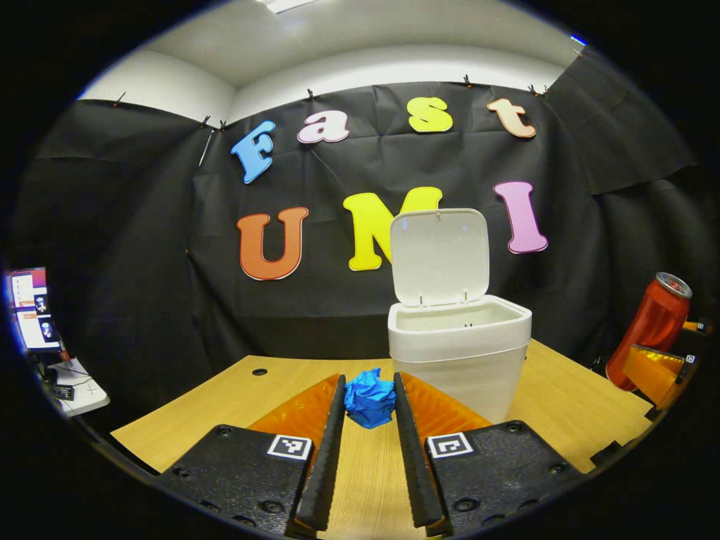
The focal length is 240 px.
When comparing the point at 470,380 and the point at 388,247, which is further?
the point at 388,247

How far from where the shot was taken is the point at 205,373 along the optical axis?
0.721 m

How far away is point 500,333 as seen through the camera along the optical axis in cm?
23.5

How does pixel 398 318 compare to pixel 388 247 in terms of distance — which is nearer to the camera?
pixel 398 318

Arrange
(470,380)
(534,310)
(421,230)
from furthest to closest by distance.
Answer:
(534,310)
(421,230)
(470,380)

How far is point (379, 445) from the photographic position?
34.3 centimetres

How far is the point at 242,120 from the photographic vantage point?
0.828 m

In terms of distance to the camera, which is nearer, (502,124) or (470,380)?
(470,380)

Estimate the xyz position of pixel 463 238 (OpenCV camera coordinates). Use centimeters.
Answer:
(19.3, -6.7, 41.6)

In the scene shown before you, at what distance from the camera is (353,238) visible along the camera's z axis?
79.8 cm

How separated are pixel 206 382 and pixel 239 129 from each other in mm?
1178

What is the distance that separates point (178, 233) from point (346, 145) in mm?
752

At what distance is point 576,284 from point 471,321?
61.7 centimetres

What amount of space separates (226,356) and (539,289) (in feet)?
4.077

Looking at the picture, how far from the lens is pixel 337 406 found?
98 millimetres

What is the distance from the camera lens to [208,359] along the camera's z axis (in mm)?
764

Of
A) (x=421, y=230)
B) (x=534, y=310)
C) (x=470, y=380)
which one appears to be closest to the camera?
(x=470, y=380)

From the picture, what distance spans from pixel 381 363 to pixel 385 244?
0.455 meters

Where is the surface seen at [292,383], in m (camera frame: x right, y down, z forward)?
(-0.208, 0.383, 0.625)

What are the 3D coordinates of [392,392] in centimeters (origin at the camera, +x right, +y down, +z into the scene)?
(1.7, 7.7, 11.5)

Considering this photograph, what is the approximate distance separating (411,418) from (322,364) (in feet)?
2.514

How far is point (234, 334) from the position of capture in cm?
81.2

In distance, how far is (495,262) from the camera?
759mm
